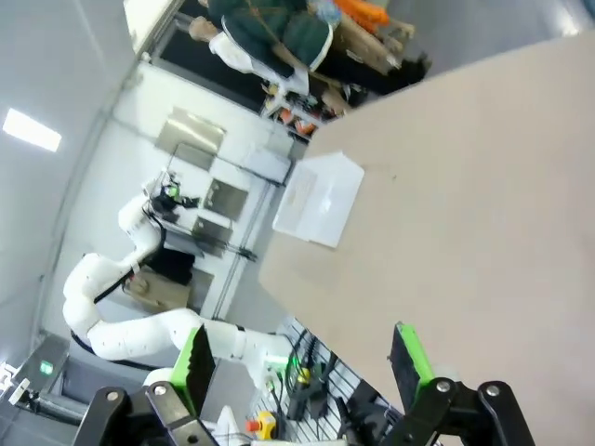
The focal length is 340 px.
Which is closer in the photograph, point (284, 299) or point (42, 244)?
point (284, 299)

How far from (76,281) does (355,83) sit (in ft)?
6.377

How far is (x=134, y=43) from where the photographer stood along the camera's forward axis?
125.34 inches

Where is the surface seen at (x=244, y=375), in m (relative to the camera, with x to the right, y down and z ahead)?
(-0.537, 1.380, 3.079)

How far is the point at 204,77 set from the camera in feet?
12.879

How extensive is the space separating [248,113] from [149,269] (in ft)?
7.682

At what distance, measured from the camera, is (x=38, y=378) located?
279.9 cm

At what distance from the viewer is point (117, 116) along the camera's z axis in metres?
3.561

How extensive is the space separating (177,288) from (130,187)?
1364mm

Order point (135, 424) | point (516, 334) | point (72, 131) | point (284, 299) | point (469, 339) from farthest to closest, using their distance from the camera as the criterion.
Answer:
point (72, 131)
point (284, 299)
point (469, 339)
point (516, 334)
point (135, 424)

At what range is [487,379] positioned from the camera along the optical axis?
0.323 metres

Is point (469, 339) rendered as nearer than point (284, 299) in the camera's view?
Yes

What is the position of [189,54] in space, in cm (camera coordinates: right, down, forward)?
(-144.9, -236.3, 382.0)

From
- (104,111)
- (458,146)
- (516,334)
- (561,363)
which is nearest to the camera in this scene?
(561,363)

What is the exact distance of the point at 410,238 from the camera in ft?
1.786

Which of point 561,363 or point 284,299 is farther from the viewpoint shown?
point 284,299

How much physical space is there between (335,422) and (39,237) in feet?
11.763

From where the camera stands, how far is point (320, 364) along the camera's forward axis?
0.857 m

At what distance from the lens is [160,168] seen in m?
3.824

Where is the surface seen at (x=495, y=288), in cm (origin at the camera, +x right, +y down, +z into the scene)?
(24.0, 6.6, 36.4)

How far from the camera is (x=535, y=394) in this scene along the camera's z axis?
10.24 inches

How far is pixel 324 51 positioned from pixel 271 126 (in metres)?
2.545

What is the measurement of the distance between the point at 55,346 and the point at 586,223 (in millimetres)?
4811
